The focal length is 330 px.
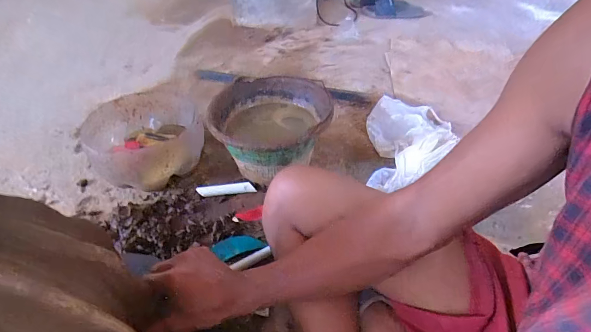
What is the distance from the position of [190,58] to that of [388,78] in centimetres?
70.3

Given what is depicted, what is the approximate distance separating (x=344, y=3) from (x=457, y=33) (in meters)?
0.586

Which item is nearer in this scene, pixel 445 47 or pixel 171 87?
pixel 171 87

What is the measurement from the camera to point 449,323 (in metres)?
0.398

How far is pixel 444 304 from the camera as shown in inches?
16.22

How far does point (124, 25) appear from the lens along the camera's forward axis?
65.35 inches

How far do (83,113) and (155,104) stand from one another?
288 millimetres

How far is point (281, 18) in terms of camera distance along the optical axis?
142.1cm

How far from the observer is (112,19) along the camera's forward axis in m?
1.640

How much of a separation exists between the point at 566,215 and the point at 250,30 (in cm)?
138.4

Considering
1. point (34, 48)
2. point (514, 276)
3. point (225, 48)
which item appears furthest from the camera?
point (34, 48)

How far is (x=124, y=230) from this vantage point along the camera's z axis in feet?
2.097

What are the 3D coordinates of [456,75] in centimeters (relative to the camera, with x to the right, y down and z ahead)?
(52.4, -29.3, 108.0)

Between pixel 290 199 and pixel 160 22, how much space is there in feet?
4.717

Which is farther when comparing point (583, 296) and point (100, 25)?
point (100, 25)

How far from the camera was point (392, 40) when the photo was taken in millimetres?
1267

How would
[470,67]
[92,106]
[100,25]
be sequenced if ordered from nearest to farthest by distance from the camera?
[92,106]
[470,67]
[100,25]

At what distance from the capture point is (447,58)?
1.204m

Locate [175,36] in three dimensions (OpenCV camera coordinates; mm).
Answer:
(-578, -622, 1597)

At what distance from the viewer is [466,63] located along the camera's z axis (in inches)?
45.29

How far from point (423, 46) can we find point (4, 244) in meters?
1.356

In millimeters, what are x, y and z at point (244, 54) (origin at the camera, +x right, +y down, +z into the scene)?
(-194, -425, 1266)

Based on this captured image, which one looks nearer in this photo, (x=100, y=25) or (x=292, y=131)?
(x=292, y=131)
